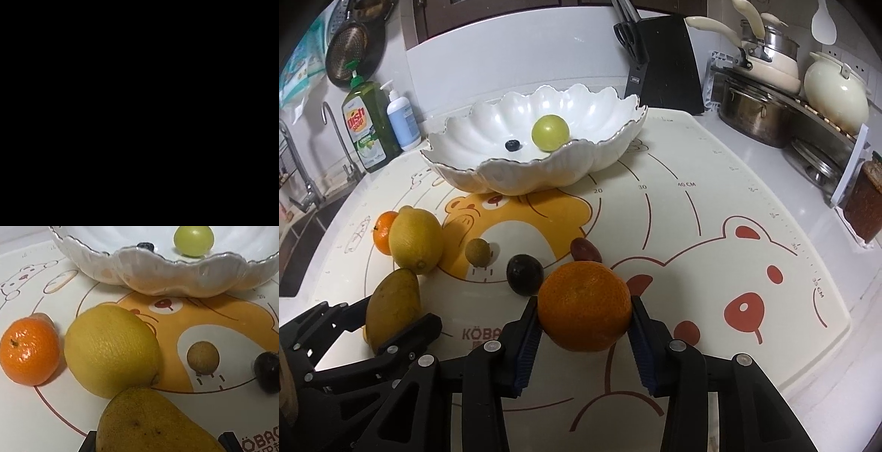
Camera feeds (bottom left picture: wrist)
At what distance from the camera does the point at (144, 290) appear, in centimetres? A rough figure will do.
Estimated at 20 centimeters.
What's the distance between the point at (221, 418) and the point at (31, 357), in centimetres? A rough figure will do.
approx 13 centimeters
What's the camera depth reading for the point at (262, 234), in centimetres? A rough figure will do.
About 29 centimeters from the camera.
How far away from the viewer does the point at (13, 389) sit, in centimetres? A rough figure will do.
17 centimeters.
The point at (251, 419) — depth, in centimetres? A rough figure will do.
The depth is 14 centimeters.
